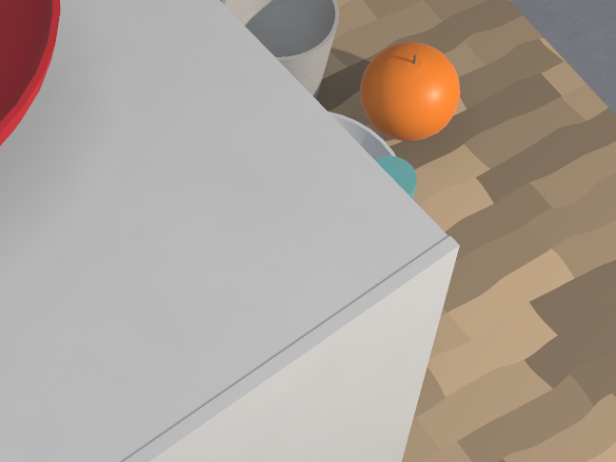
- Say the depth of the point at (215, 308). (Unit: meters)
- The camera is 0.452 m from the point at (215, 308).
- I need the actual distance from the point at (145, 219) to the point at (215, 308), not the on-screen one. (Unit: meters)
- Just about 0.049 m.
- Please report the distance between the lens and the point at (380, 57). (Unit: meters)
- It's roughly 0.928 m from the lens.
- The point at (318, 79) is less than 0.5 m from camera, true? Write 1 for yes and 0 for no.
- 0
